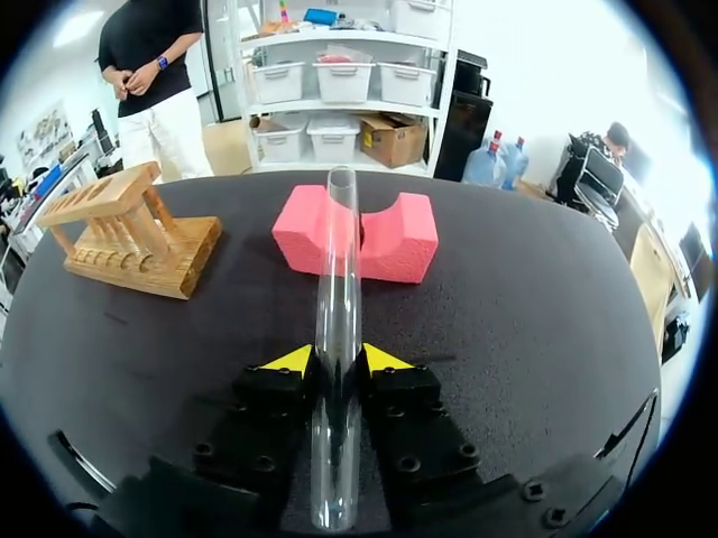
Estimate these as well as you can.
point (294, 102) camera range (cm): 105.8
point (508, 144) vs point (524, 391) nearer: point (524, 391)
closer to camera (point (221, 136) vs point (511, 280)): point (511, 280)
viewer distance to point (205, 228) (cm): 15.5
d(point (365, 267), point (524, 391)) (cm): 13.1
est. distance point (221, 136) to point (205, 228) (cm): 294.7
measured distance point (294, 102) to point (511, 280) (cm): 132.5
